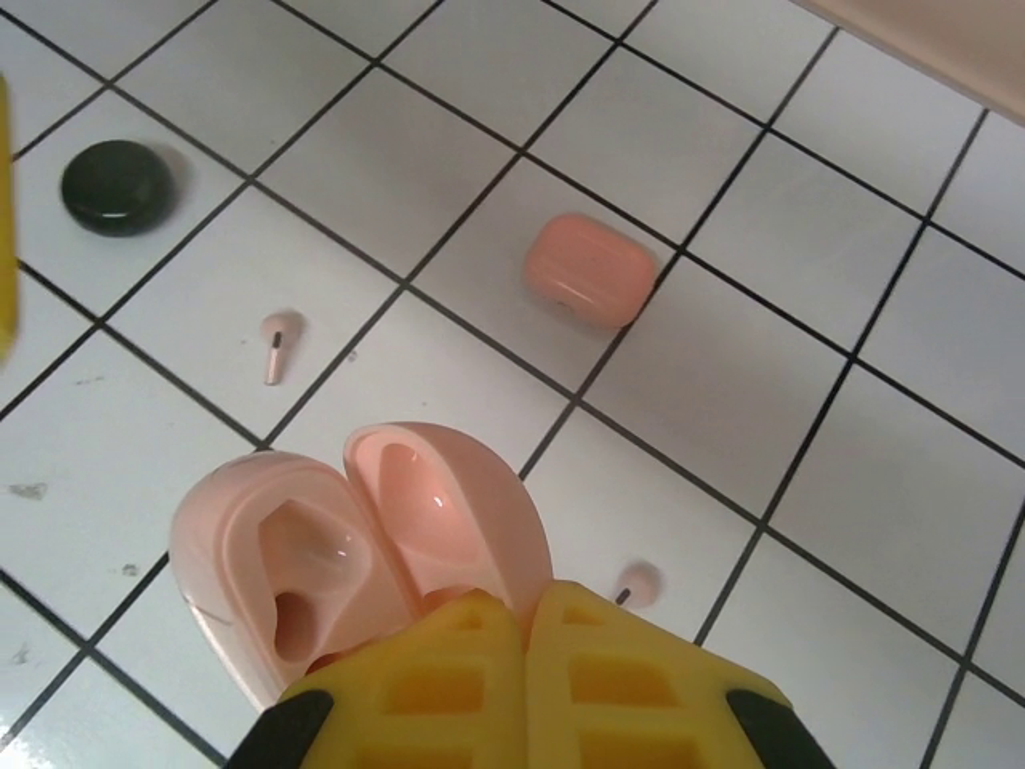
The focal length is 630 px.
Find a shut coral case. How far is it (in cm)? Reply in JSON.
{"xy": [591, 269], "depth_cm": 29.4}
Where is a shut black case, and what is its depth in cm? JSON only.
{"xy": [116, 186], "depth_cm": 29.4}
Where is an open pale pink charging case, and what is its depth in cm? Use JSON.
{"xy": [321, 569], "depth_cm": 8.5}
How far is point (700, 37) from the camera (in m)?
0.374
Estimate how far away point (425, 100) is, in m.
0.345
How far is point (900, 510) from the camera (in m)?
0.287
